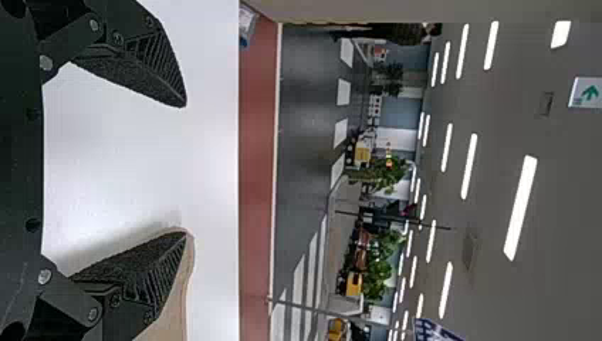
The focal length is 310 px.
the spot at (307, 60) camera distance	398 cm
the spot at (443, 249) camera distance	718 cm
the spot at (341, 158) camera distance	816 cm
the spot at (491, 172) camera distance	472 cm
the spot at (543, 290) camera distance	296 cm
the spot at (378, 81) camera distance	1427 cm
